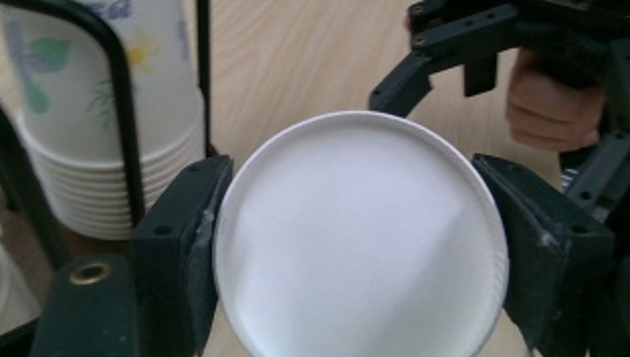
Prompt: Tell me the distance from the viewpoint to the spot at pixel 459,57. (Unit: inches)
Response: 8.0 inches

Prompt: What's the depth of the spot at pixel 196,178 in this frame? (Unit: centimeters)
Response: 8.7 centimeters

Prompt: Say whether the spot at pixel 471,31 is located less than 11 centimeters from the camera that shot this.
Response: No

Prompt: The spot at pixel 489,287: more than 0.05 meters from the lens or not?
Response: Yes

